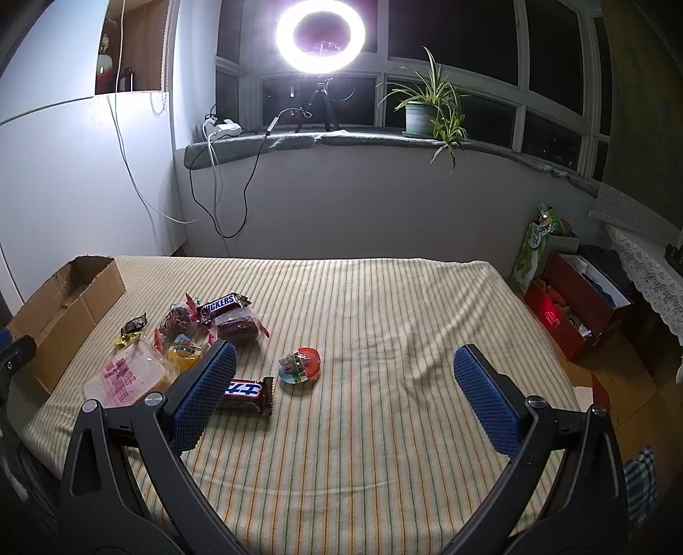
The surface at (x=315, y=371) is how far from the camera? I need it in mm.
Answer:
248 mm
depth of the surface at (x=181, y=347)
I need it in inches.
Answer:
9.8 in
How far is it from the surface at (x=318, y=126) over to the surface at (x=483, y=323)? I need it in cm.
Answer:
72.5 cm
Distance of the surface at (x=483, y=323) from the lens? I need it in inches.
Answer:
12.2 in
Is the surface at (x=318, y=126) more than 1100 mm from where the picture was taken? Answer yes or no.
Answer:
No
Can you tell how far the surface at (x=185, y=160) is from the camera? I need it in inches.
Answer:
25.8 in
